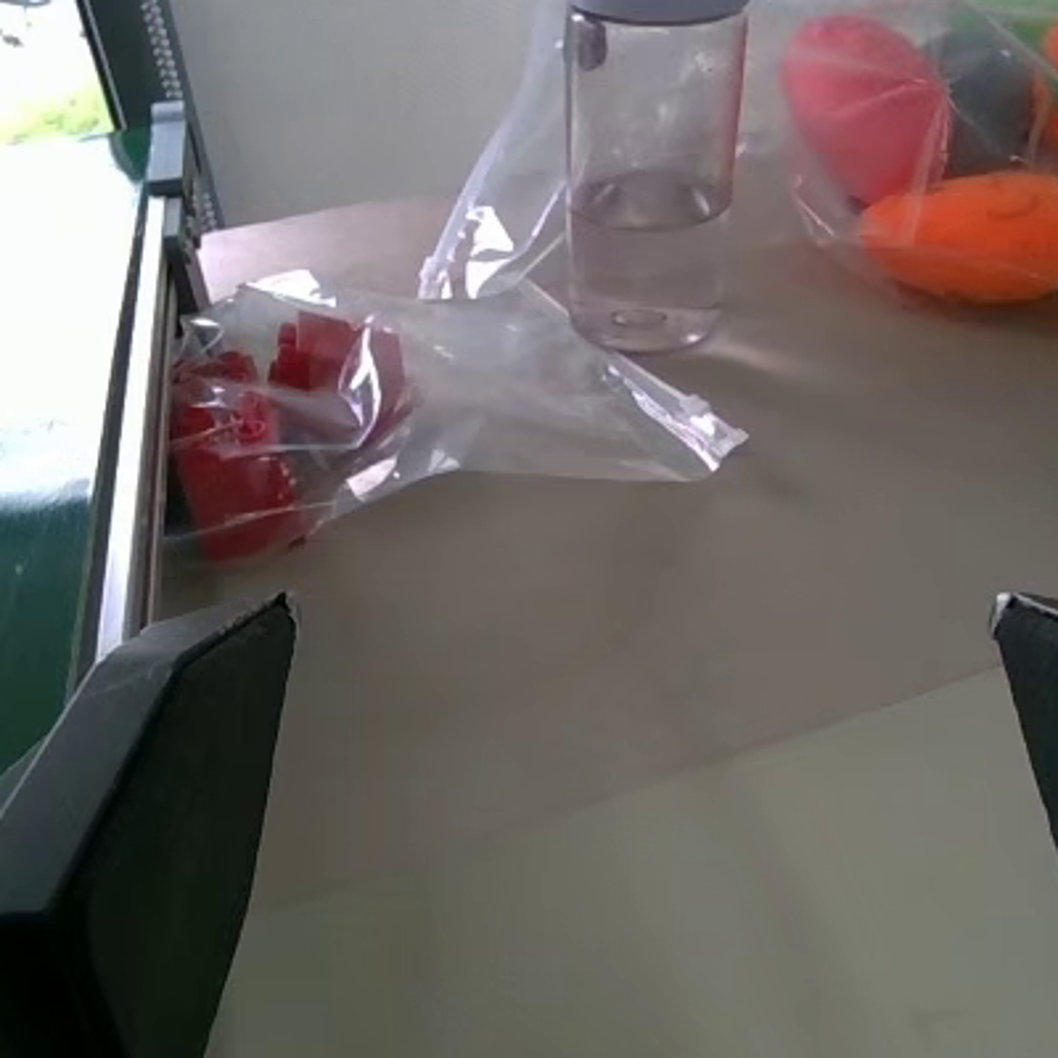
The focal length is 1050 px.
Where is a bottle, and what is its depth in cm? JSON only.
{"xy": [659, 6], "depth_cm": 32.6}
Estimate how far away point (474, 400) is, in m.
0.366
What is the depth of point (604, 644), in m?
0.278
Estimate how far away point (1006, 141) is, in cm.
40.5
